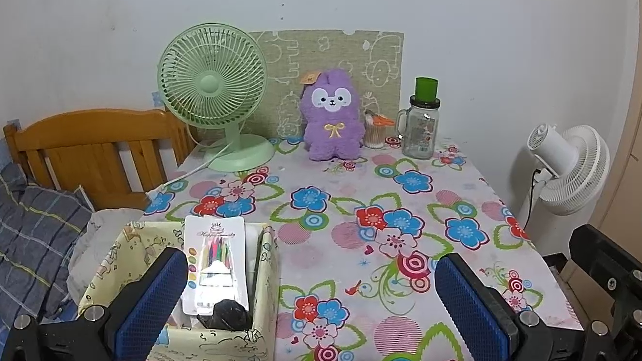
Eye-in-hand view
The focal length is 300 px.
Would you mind estimating how wide the purple plush toy is? A rough figure will do. Write numbers in words.
one hundred twenty-three millimetres
Find the distance between the purple plush toy and the camera. A rough figure will do. Write numbers in words.
six hundred sixty-seven millimetres
How far does the camera sit from the green desk fan? A rough figure will do. Write numbers in words.
five hundred five millimetres
What's the camera depth reading for the fabric storage box? A rough figure will do. Write numbers in words.
two hundred sixteen millimetres
